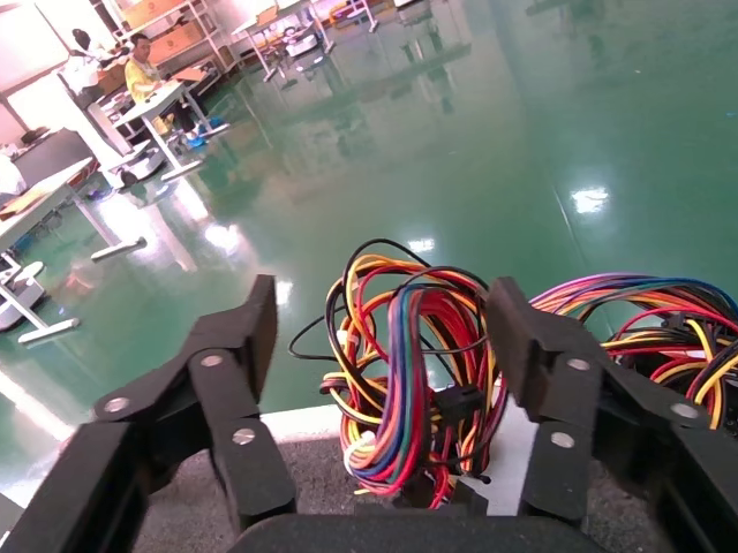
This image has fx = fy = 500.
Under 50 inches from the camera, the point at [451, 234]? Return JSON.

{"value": false}

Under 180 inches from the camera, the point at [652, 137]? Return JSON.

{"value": true}

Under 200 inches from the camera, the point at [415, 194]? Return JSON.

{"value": true}

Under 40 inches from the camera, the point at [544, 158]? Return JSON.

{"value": false}

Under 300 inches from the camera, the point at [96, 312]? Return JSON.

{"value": true}

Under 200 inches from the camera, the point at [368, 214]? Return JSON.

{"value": true}

